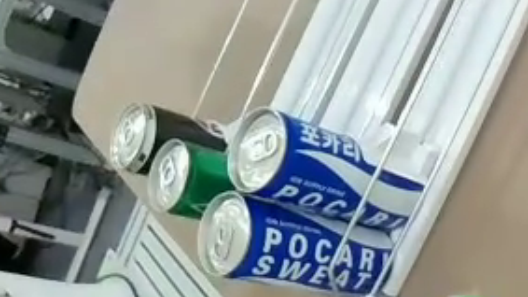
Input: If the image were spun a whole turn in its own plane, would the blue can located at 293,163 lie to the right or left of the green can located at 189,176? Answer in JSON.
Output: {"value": "right"}
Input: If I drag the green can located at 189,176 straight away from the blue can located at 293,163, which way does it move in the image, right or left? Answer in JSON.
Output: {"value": "left"}
